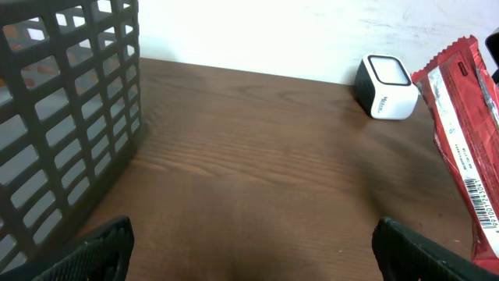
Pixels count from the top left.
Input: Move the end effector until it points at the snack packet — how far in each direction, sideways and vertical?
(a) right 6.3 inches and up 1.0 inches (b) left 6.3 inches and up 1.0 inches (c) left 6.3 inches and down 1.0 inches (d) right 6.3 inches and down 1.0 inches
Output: (a) right 6.3 inches and up 1.0 inches
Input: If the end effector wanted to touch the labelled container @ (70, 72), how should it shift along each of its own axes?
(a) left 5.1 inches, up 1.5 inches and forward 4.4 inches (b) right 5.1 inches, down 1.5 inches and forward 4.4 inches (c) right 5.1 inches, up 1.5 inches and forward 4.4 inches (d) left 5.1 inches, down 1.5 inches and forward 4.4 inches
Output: (a) left 5.1 inches, up 1.5 inches and forward 4.4 inches
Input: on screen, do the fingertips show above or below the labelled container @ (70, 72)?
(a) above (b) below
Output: (b) below
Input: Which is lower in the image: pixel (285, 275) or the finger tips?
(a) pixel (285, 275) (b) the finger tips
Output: (a) pixel (285, 275)
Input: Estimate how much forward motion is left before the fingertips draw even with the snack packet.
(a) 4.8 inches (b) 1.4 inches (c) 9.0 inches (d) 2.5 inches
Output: (a) 4.8 inches
